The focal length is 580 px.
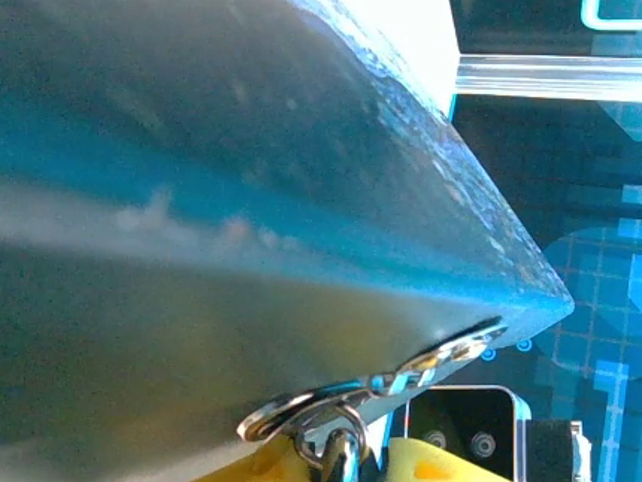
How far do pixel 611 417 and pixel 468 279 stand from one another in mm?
648

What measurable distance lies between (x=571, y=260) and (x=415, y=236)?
683 millimetres

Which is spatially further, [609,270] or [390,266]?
[609,270]

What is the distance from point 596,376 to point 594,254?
0.470ft

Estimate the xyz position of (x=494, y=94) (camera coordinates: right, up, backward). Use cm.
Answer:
(23.3, 19.5, -77.4)

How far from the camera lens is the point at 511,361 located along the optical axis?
2.187 ft

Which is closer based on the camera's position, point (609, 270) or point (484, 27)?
point (609, 270)

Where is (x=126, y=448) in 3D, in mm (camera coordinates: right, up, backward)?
(-21, -22, -61)

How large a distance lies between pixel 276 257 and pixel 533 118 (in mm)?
777

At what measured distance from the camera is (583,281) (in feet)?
2.192

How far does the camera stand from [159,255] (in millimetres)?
36

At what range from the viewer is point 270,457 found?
8.2 cm

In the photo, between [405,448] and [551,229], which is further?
[551,229]

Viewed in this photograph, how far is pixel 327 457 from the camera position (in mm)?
70

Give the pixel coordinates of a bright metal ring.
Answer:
(365,390)

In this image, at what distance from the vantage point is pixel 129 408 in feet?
0.173

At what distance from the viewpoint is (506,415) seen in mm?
204

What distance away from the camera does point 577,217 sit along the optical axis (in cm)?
69.4
